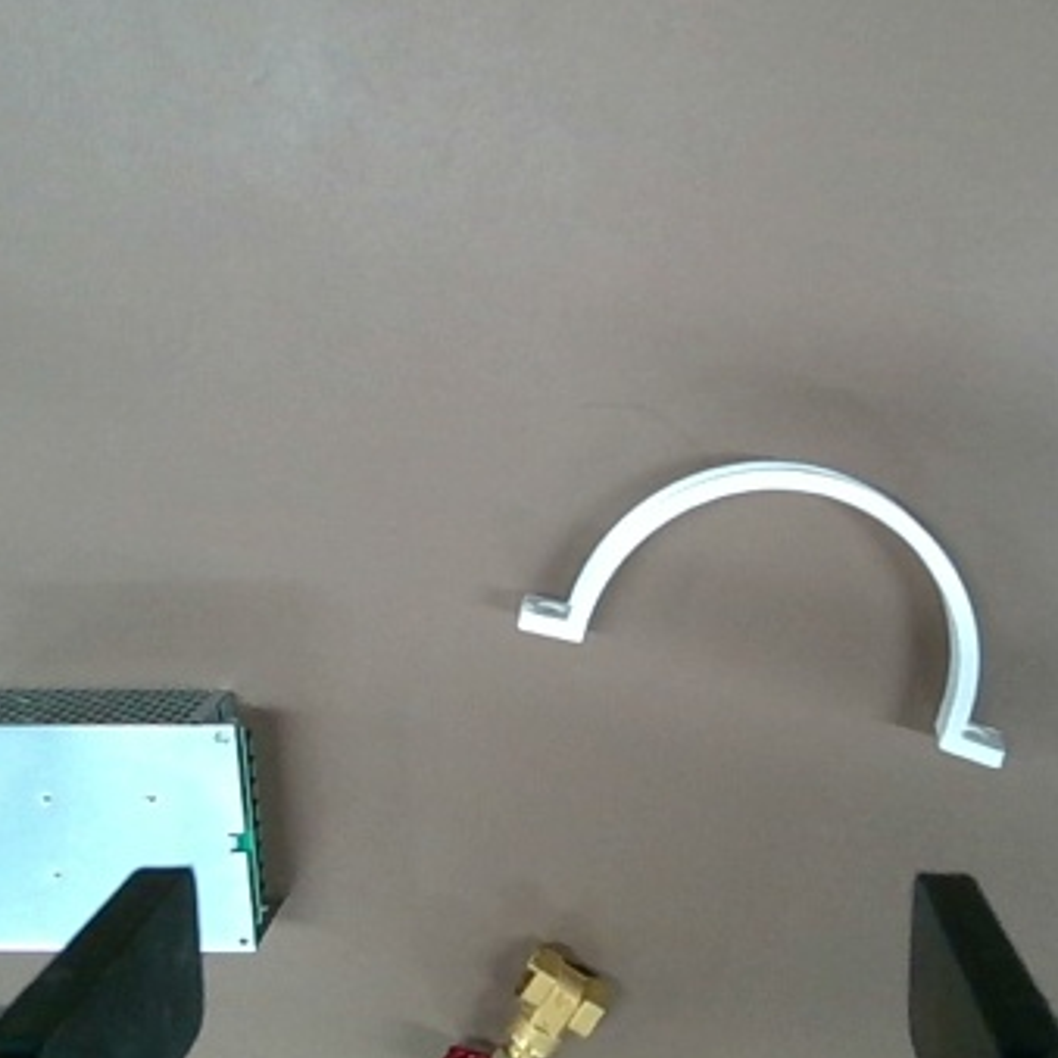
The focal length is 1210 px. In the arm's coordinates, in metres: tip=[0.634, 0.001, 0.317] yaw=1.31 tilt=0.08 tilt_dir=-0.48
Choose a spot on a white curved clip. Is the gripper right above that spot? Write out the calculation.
White curved clip: at (547, 616)
Going straight down, the gripper lands at: (618, 506)
Offset right in the picture ≈ -0.028 m
Offset up in the picture ≈ -0.039 m
Picture right, in the arm's axes = (cos(yaw), sin(yaw)) = (cos(1.31), sin(1.31)) = (0.258, 0.966)
Picture up, in the arm's axes = (-sin(yaw), cos(yaw)) = (-0.966, 0.258)
Move = offset right × picture right + offset up × picture up = -0.028 × (0.258, 0.966) + (-0.039) × (-0.966, 0.258) = (0.030, -0.037) m
Goal = tip + move = (0.634, 0.001) + (0.030, -0.037) = (0.664, -0.036) m
Length of the move = √(0.030² + (-0.037)²) = 0.048 m
Lined up (within 0.02 m)? 0.048 ≥ 0.02, so no
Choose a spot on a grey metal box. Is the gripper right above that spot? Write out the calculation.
Grey metal box: at (54, 794)
Going straight down, the gripper lands at: (618, 506)
Offset right in the picture ≈ -0.223 m
Offset up in the picture ≈ -0.106 m
Picture right, in the arm's axes = (cos(yaw), sin(yaw)) = (cos(1.31), sin(1.31)) = (0.258, 0.966)
Picture up, in the arm's axes = (-sin(yaw), cos(yaw)) = (-0.966, 0.258)
Move = offset right × picture right + offset up × picture up = -0.223 × (0.258, 0.966) + (-0.106) × (-0.966, 0.258) = (0.045, -0.243) m
Goal = tip + move = (0.634, 0.001) + (0.045, -0.243) = (0.679, -0.242) m
Length of the move = √(0.045² + (-0.243)²) = 0.247 m
Lined up (within 0.02 m)? 0.247 ≥ 0.02, so no
